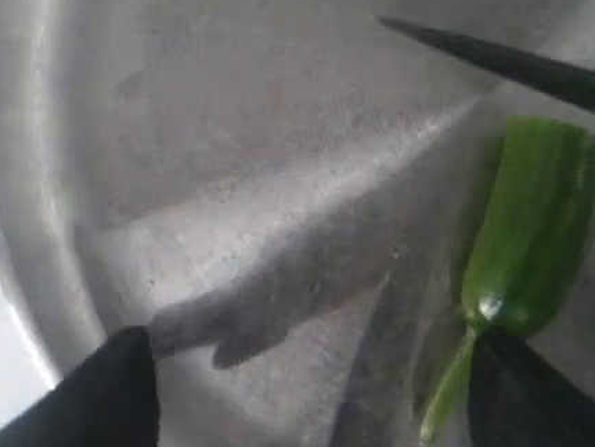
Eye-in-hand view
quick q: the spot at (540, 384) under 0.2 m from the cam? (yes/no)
Yes
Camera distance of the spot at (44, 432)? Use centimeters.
8.4 cm
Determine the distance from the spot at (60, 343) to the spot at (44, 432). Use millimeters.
91 mm
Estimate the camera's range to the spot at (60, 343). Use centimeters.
17.0 cm
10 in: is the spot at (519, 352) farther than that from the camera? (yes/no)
No
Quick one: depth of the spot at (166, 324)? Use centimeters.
17.5 cm
